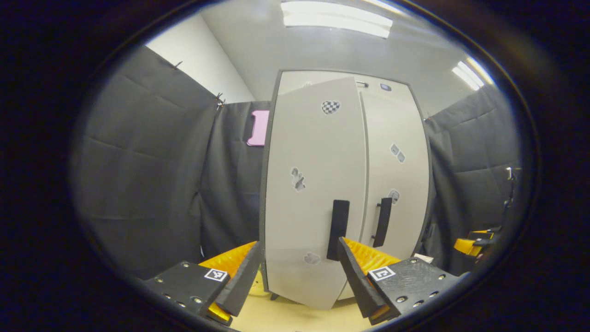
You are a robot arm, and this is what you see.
Tell me: point (x=259, y=137) or point (x=288, y=226), which is nearer the camera?
(A) point (x=259, y=137) (B) point (x=288, y=226)
B
Roughly how far is point (x=181, y=163) from point (x=259, y=137) in the actual scene?
(A) 30 cm (B) 14 cm (C) 62 cm
C
For this image, determine the depth of point (x=191, y=81).
(A) 77 cm (B) 142 cm
A
